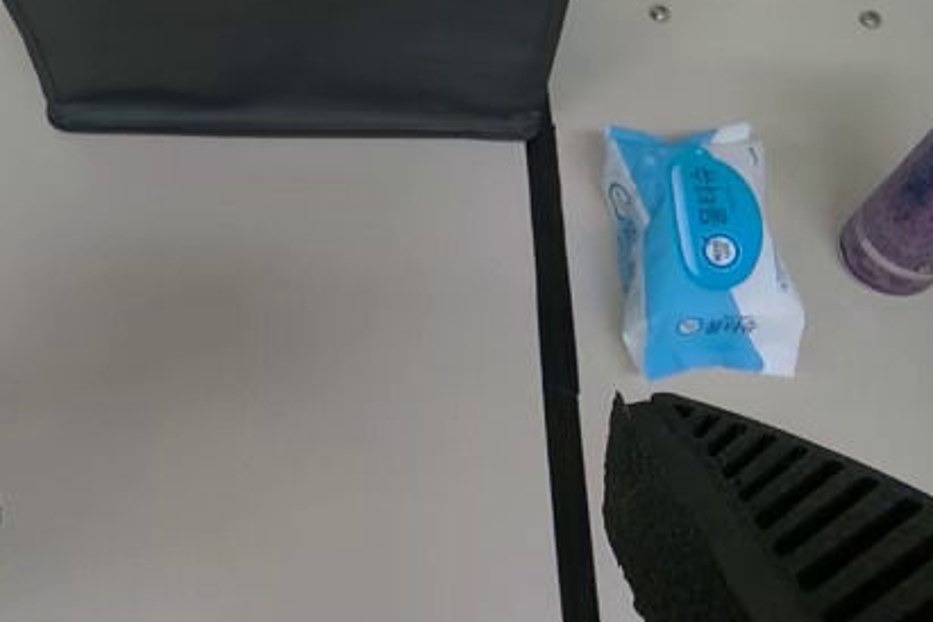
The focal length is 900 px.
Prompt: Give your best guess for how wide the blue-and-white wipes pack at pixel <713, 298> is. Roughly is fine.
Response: Around 7 cm

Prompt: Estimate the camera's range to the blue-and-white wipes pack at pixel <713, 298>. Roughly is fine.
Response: Around 44 cm

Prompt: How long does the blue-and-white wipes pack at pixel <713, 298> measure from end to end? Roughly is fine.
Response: Around 13 cm

